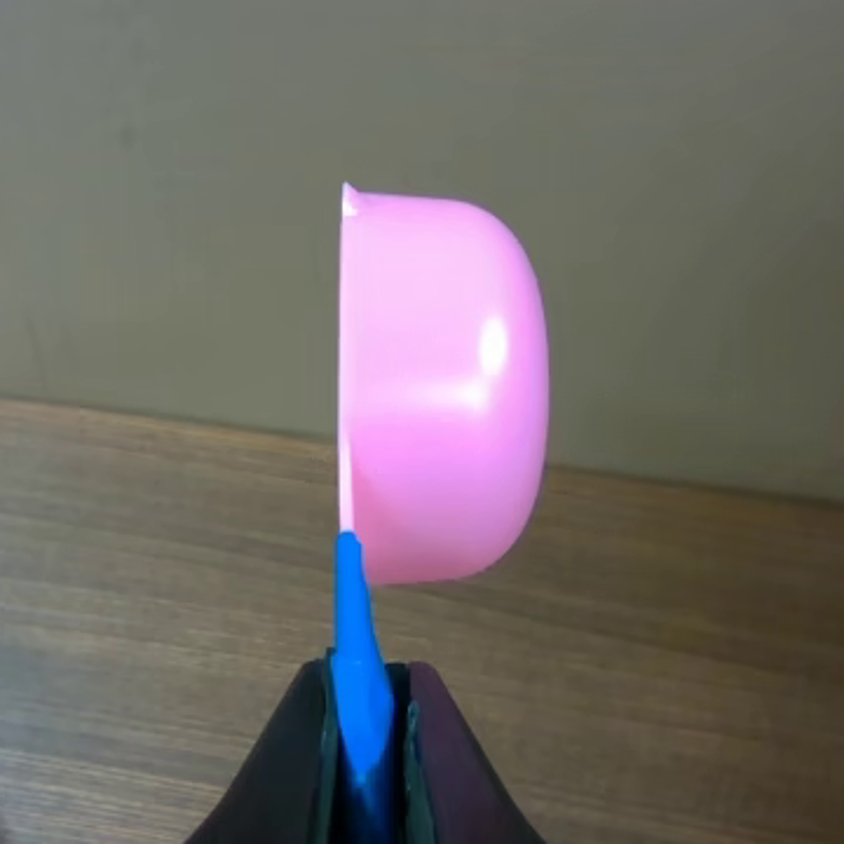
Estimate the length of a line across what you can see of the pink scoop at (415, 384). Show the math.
Physical span ≈ 3.1 cm
Endpoints: (341, 384), (547, 384)
Span in pixels = 547 - 341 = 206 px
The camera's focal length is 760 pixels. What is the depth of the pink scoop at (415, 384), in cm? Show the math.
Distance = focal length × physical span / span in pixels = 760 × 3.1 / 206 = 11.4 cm
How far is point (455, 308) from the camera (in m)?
0.112
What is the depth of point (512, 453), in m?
0.114
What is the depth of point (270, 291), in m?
0.450
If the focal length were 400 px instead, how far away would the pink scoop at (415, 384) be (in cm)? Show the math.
Distance = focal length × physical span / span in pixels = 400 × 3.1 / 206 = 6.0 cm
